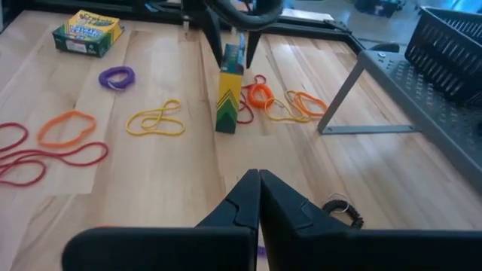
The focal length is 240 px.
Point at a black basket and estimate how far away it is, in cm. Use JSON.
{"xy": [444, 50], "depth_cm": 23.7}
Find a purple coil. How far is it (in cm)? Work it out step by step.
Position in the image: (119, 86)
Edge pixels: (99, 78), (134, 78)
Size in the image = 134 - 99 = 35 px
Real size ≈ 5.1 cm
Depth = focal length * real size / size in the image = 240 * 5.1 / 35 = 35.0 cm
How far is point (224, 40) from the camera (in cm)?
53.0
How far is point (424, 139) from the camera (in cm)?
42.3
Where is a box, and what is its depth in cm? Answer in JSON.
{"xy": [86, 36], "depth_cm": 40.3}
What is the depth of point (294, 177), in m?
0.317
